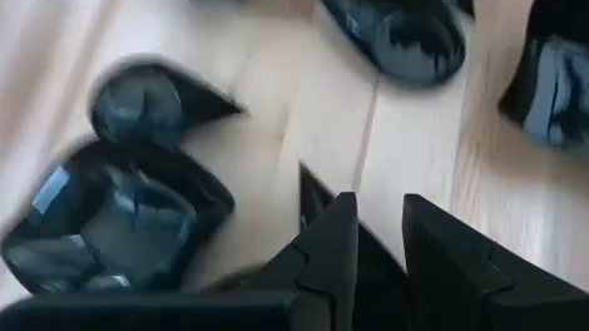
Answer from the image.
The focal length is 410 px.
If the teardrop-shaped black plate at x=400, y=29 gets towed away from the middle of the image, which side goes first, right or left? Right.
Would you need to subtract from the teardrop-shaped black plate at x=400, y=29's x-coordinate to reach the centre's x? Yes.
